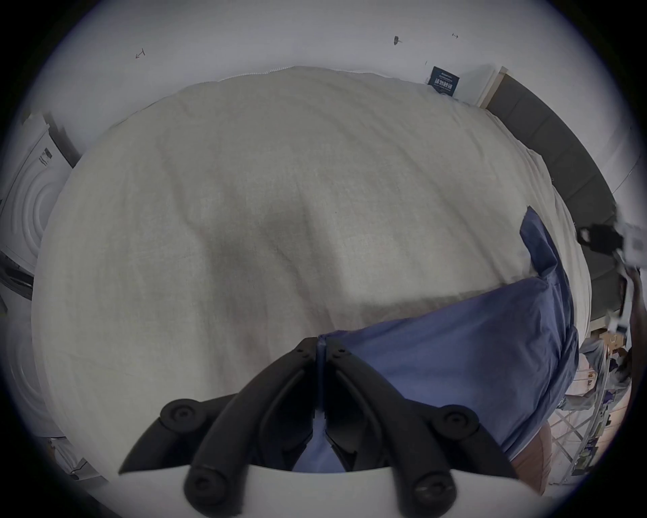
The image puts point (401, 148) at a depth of 25 cm.
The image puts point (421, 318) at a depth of 15 cm.
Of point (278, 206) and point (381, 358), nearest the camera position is point (381, 358).
